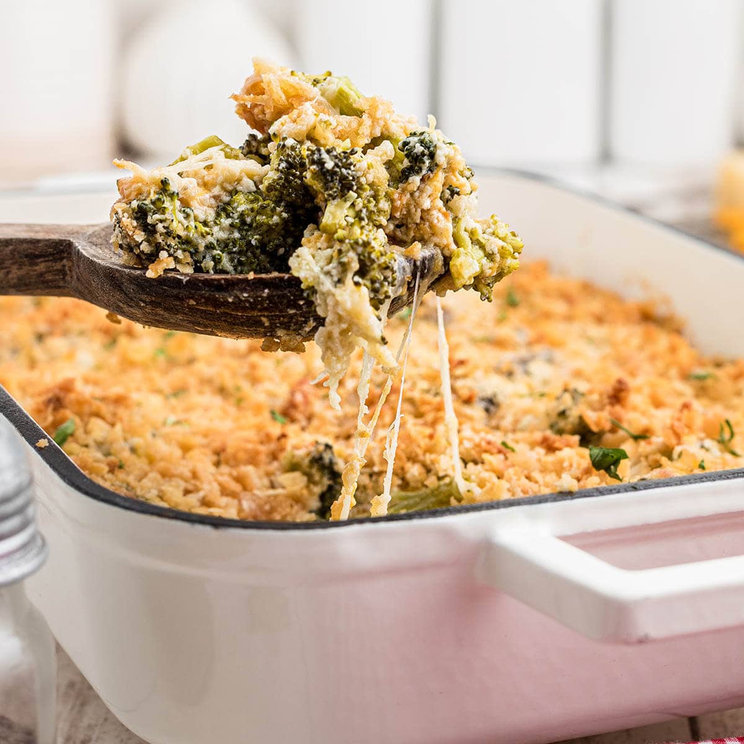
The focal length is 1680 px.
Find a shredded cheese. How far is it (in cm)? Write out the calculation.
Pixel: (395, 425)
Opposite edges: (379, 514), (417, 273)
Size in pixels = sqrt((417 - 379)^2 + (514 - 273)^2) = 244 px
Actual size: about 5.5 cm
Depth = focal length * actual size / size in pixels = 1680 * 5.5 / 244 = 37.9 cm
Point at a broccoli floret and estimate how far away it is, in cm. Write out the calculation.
Pixel: (353, 219)
Opposite edges: (324, 148), (384, 300)
Size in pixels = sqrt((384 - 324)^2 + (300 - 148)^2) = 163 px
Actual size: about 3.4 cm
Depth = focal length * actual size / size in pixels = 1680 * 3.4 / 163 = 35.0 cm
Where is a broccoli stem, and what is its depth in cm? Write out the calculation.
Pixel: (424, 498)
Opposite edges: (387, 506), (458, 491)
Size in pixels = sqrt((458 - 387)^2 + (506 - 491)^2) = 73 px
Actual size: about 1.7 cm
Depth = focal length * actual size / size in pixels = 1680 * 1.7 / 73 = 39.1 cm
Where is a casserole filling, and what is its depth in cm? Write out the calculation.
Pixel: (323, 224)
Opposite edges: (119, 160), (487, 298)
Size in pixels = sqrt((487 - 119)^2 + (298 - 160)^2) = 393 px
Actual size: about 8.6 cm
Depth = focal length * actual size / size in pixels = 1680 * 8.6 / 393 = 36.8 cm
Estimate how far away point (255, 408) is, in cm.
46.8
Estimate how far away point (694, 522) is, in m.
0.34
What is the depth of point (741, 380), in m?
0.50
